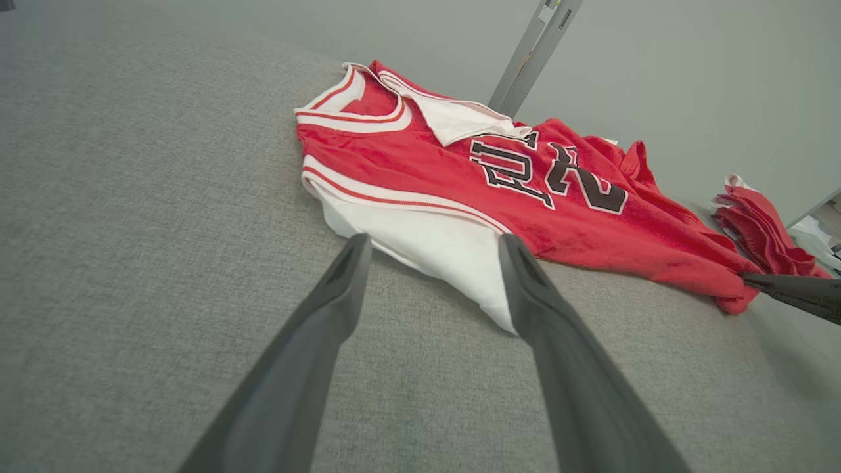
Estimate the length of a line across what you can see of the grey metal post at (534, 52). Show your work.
True span ~ 7.1 cm
Edges: (519, 43), (548, 61)
Span in the image = sqrt((548 - 519)**2 + (61 - 43)**2) = 34 px
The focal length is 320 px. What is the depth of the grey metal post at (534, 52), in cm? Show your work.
Distance = focal length * true span / span in the image = 320 * 7.1 / 34 = 66.8 cm
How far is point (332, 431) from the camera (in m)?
0.127
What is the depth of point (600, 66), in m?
0.666
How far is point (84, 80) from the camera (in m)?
0.203
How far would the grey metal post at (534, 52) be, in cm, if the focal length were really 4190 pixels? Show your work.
Distance = focal length * true span / span in the image = 4190 * 7.1 / 34 = 875.0 cm
